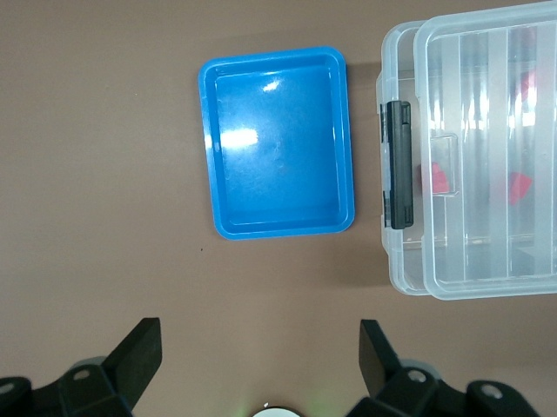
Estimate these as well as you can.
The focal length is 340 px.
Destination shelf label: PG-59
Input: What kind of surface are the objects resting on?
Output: They rest on a plain, smooth tan-brown surface.
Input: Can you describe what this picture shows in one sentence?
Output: A shallow blue tray sits beside a clear plastic container with a dark latch and some red items visible through it, with black gripper fingers at the bottom edge.
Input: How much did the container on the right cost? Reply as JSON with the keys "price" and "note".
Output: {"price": null, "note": "The price can't be told from the photo."}
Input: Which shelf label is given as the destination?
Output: PG-59
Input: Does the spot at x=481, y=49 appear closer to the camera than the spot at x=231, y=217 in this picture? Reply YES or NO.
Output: YES
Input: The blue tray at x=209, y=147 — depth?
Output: Approx. 62.5 cm
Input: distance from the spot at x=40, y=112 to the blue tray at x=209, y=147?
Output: Approx. 34.7 cm
